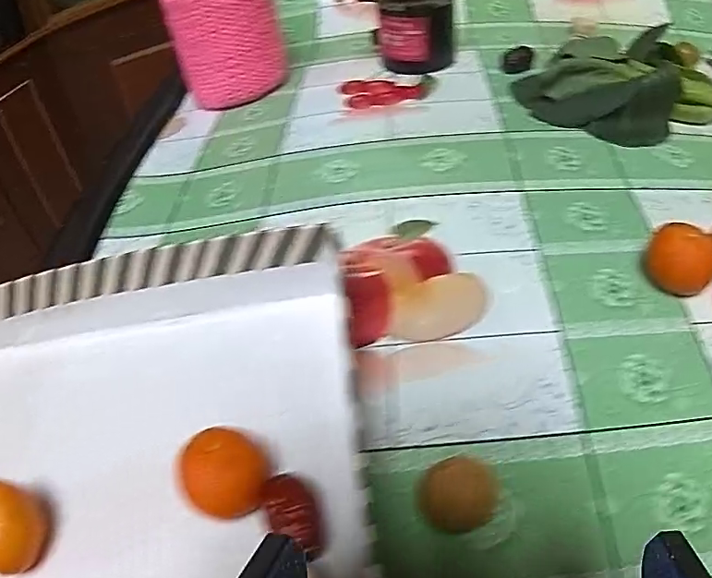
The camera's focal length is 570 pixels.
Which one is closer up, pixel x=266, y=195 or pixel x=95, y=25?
Pixel x=266, y=195
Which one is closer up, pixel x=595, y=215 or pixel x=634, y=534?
Pixel x=634, y=534
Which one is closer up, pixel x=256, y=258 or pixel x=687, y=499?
Pixel x=687, y=499
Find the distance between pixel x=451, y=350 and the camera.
Approx. 21.9 cm
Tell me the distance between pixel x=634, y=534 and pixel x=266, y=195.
Approx. 25.1 cm
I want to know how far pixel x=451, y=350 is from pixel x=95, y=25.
Approx. 125.5 cm
